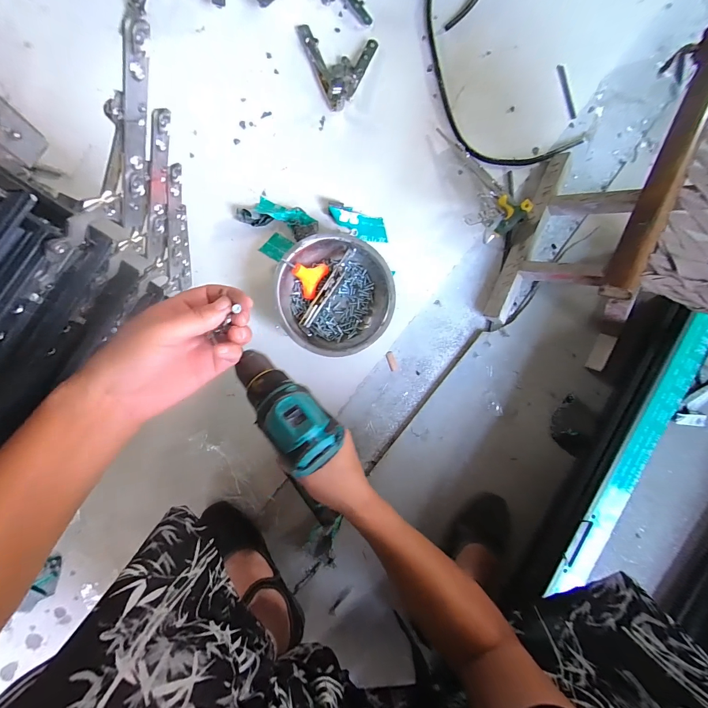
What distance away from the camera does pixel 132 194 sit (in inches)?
10.50

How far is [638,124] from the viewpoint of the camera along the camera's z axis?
1.909 ft

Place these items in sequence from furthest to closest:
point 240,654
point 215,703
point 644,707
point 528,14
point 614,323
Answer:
point 528,14, point 614,323, point 644,707, point 240,654, point 215,703

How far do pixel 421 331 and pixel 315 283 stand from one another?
0.200 meters

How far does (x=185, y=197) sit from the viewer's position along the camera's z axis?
527mm

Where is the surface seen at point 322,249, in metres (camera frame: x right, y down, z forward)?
(-0.051, -0.166, 0.518)

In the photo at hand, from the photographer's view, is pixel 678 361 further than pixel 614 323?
No

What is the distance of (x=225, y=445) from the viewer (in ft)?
1.750

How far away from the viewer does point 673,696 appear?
27.2cm

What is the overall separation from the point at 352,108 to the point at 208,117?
0.237 meters

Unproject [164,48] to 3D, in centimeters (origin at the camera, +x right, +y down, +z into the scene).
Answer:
(-30.2, -48.5, 51.8)

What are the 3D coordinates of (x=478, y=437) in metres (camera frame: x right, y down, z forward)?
(0.220, 0.147, 0.575)

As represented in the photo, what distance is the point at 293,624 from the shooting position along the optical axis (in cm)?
49.0

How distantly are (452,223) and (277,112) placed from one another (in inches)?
13.76

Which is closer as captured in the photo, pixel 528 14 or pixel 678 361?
pixel 678 361

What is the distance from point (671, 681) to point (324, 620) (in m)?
0.459

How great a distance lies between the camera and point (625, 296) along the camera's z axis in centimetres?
31.8

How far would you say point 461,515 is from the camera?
1.821 feet

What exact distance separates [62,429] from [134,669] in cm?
15.2

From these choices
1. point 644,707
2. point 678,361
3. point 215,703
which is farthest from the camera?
point 678,361

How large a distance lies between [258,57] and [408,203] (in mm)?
341

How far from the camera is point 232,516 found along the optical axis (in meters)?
0.542

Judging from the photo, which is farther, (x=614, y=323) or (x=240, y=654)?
(x=614, y=323)
